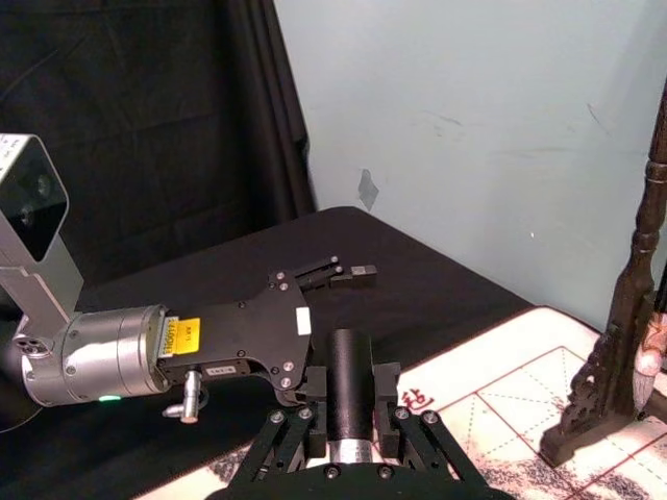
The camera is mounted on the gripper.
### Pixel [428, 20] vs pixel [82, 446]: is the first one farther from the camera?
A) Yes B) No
A)

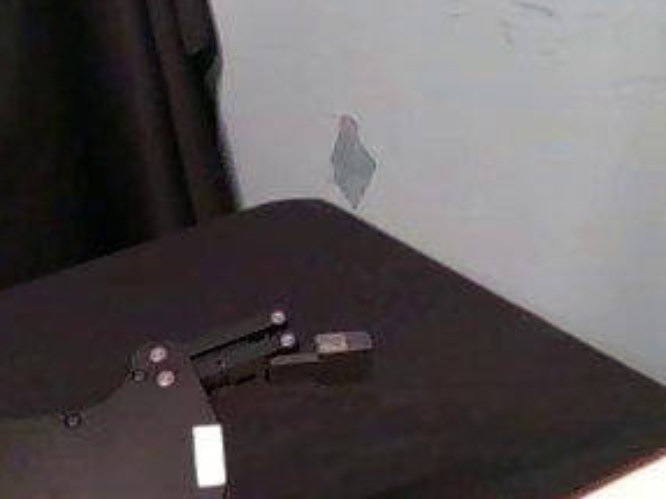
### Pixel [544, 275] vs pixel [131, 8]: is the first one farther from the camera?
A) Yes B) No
B)

